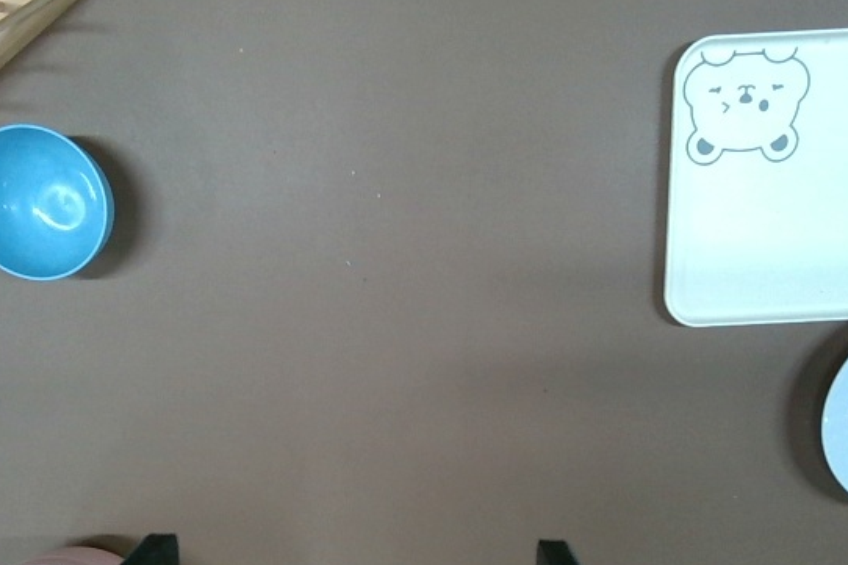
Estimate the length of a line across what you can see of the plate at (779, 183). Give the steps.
True size ~ 26.7 cm
Opposite edges: (779, 33), (779, 321)
Size in pixels = 321 - 33 = 288 px
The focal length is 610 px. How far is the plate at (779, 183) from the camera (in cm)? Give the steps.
Depth = focal length * true size / size in pixels = 610 * 26.7 / 288 = 56.6 cm
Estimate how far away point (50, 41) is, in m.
0.56
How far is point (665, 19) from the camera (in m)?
0.55
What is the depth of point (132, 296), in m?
0.61
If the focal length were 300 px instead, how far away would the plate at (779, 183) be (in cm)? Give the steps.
Depth = focal length * true size / size in pixels = 300 * 26.7 / 288 = 27.8 cm
